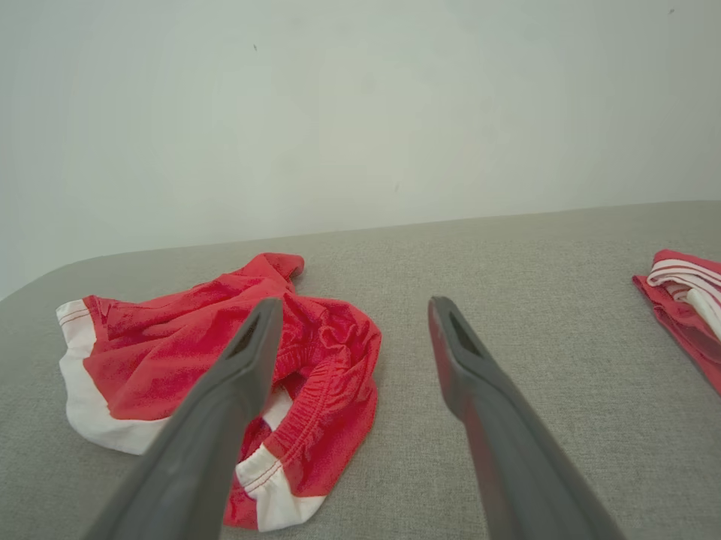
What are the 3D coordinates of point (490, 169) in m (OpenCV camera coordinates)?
(0.199, -0.155, 0.562)

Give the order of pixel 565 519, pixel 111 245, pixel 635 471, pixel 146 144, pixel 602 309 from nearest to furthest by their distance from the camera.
1. pixel 565 519
2. pixel 635 471
3. pixel 602 309
4. pixel 146 144
5. pixel 111 245

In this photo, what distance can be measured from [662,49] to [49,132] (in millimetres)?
983

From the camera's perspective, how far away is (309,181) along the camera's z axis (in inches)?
24.49

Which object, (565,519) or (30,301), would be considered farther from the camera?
(30,301)

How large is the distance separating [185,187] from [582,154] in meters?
0.660

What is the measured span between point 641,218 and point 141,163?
763 millimetres

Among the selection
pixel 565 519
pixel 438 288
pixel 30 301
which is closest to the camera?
pixel 565 519

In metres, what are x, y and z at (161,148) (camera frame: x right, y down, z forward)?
(-0.347, -0.212, 0.639)

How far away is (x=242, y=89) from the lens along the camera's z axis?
564 millimetres

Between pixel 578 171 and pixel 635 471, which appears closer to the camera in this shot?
pixel 635 471

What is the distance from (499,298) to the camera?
0.295m

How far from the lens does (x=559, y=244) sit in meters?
0.355

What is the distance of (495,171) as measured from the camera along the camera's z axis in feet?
1.844

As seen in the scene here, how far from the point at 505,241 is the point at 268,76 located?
0.425 meters

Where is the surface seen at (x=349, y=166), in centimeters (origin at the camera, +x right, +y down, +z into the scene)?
(-1.8, -16.9, 59.8)

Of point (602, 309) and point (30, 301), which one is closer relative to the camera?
point (602, 309)

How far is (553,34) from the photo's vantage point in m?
0.460

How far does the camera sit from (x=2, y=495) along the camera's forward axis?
23.0 cm

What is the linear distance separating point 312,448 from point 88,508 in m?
0.148

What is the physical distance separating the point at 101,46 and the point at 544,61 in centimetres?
66.8

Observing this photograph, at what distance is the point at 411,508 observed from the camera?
0.596 feet

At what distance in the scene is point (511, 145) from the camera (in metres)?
0.539
